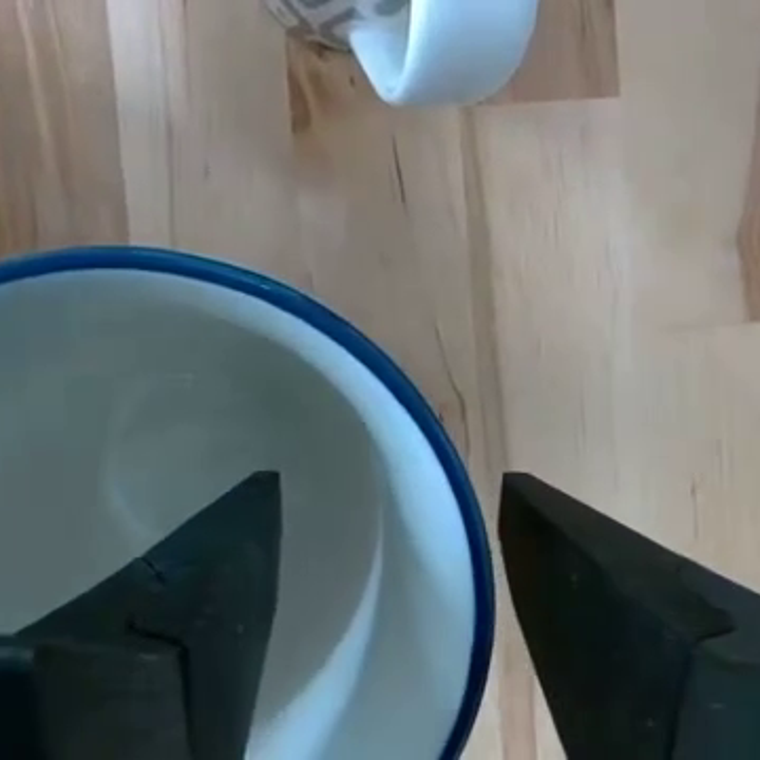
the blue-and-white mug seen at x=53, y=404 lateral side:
left
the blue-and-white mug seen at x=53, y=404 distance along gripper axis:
1.8cm
